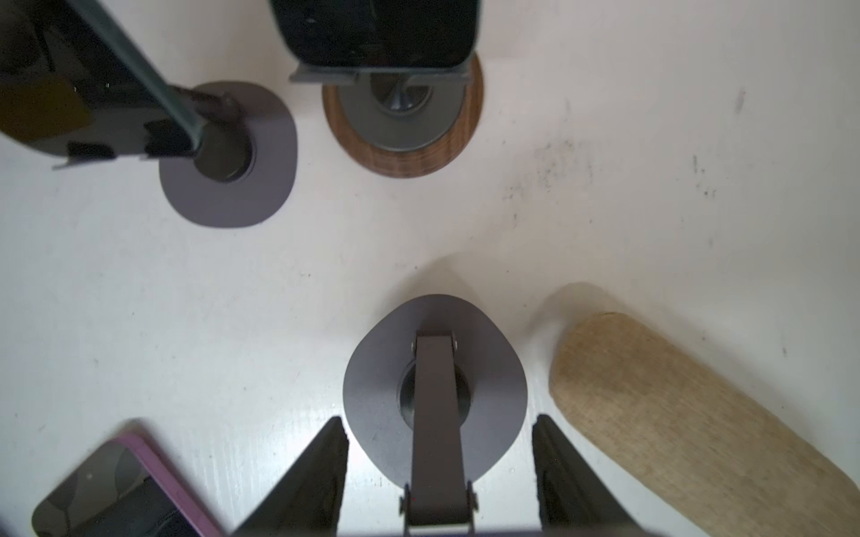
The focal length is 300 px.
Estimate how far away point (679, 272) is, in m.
0.174
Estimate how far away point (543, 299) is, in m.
0.174
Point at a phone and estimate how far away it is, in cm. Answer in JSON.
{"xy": [395, 34], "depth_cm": 10.9}
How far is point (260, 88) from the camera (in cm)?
18.1
